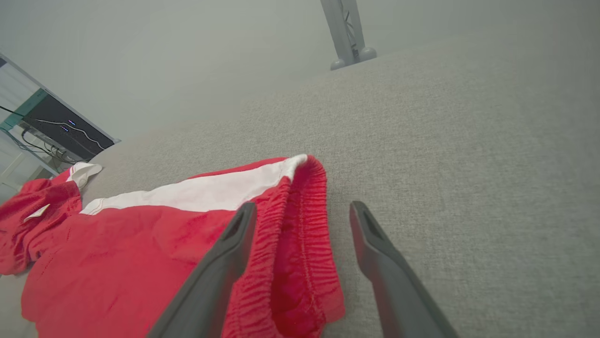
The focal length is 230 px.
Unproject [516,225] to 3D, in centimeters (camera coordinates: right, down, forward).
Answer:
(11.7, 2.9, 12.2)

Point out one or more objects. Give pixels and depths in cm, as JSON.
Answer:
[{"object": "waistband", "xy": [300, 234], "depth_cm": 13.3}]

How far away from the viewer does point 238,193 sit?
186 millimetres

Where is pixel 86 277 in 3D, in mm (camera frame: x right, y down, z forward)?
(-192, 96, 200)

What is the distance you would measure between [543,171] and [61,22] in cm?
99.2

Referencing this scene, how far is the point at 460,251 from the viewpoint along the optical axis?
0.12 meters

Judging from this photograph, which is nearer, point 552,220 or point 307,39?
point 552,220

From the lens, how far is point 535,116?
15.6 cm

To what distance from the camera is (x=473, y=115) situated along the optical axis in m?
0.18

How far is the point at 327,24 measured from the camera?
0.52 metres

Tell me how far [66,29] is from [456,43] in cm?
91.7

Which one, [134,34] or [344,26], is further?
[134,34]

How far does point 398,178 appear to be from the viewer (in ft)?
0.54

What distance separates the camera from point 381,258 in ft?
0.24

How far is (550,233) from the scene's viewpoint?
0.11 metres

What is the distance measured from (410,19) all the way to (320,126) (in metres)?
0.43

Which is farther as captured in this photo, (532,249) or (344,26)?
(344,26)

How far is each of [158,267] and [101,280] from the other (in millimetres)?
68
